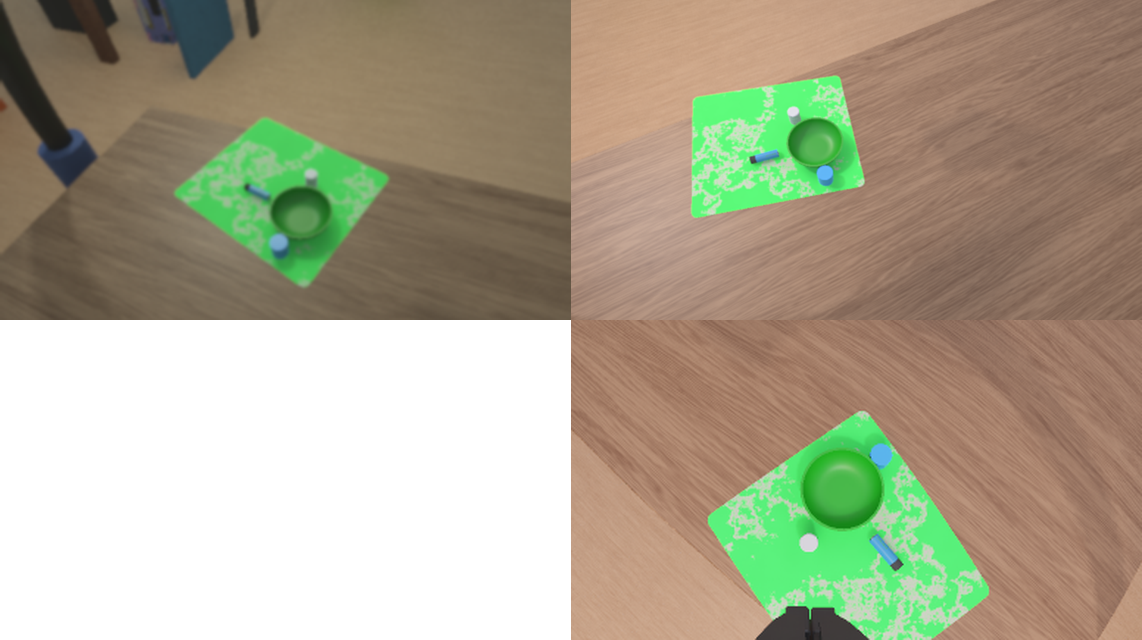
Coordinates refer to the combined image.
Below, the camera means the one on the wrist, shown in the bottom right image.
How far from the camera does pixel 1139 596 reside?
1.327 m

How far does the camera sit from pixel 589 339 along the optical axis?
0.509 m

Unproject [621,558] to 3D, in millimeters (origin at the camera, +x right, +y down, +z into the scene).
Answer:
(-806, 269, 1198)

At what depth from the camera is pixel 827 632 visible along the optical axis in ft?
0.449

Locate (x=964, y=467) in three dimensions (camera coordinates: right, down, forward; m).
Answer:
(0.143, -0.017, 0.518)

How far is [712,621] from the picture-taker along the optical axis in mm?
1193

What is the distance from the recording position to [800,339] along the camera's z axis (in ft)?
1.738

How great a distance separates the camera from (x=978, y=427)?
0.529 metres

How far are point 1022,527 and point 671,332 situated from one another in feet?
1.859

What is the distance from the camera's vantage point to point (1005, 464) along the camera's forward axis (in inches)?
20.63

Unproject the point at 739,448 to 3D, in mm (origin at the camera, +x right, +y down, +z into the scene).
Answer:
(-150, -42, 499)

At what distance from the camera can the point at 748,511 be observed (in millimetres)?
486

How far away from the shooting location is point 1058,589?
504 mm
